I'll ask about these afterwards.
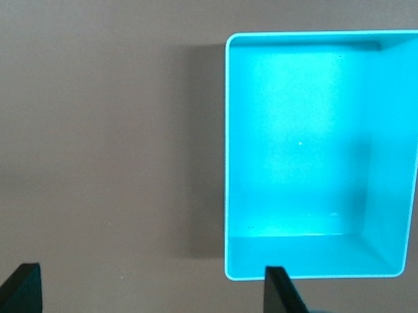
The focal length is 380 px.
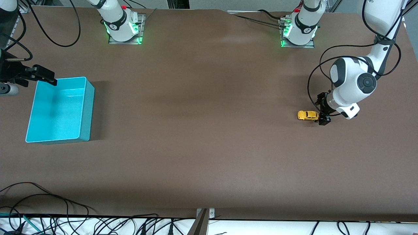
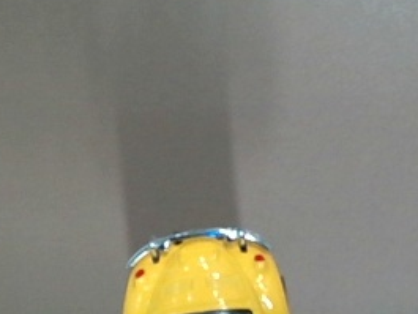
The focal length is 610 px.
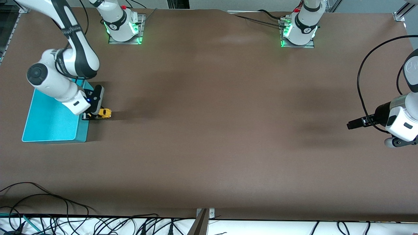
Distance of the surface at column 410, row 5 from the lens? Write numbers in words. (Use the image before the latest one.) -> twenty-five centimetres
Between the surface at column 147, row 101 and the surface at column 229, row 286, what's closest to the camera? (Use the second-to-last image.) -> the surface at column 229, row 286
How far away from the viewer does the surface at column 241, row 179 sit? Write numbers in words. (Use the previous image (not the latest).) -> twenty-six centimetres
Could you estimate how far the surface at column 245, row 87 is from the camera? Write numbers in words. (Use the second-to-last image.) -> twenty-six centimetres
